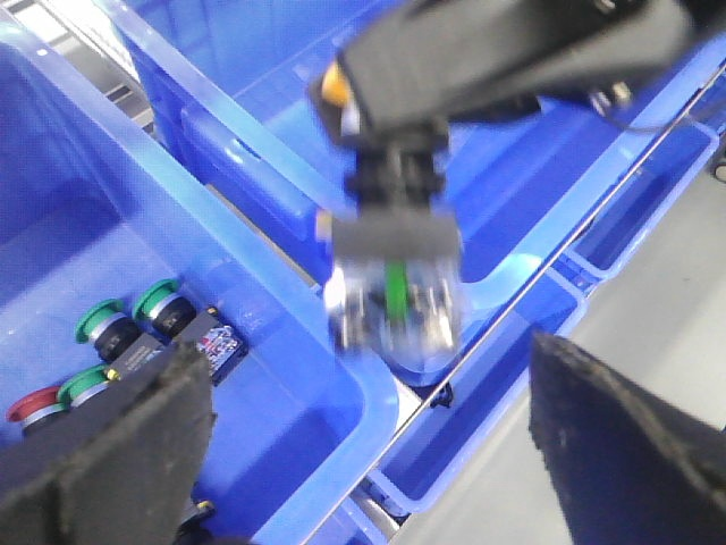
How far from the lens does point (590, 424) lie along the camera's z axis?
0.292 ft

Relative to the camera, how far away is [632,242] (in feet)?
3.14

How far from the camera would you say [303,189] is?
0.954 feet

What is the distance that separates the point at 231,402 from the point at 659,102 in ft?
1.11

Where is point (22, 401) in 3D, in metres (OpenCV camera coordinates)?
(-0.214, 0.096, 0.351)

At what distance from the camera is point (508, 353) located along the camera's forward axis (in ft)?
3.35

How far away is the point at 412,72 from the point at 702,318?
4.824 ft

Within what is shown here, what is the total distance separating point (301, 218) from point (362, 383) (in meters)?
0.10

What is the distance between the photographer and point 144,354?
375 millimetres

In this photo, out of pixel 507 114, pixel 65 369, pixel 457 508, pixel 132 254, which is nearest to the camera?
pixel 507 114

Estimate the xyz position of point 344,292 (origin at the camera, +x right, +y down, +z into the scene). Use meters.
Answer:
(-0.006, 0.013, 0.156)

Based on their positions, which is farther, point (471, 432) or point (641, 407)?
point (471, 432)

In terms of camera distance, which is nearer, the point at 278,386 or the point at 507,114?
the point at 507,114

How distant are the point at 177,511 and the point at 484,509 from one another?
117.9 cm

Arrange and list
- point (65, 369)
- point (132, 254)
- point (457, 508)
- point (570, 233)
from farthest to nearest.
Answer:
point (457, 508), point (132, 254), point (65, 369), point (570, 233)

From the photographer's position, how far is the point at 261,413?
0.39 metres

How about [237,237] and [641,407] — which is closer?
[641,407]

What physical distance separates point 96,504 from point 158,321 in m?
0.33

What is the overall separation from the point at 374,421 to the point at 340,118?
135 mm

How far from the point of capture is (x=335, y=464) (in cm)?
22.8

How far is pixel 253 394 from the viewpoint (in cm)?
39.6

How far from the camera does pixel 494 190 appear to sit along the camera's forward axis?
499mm

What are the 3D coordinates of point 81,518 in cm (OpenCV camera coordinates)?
(-3.5, 3.4, 7.0)
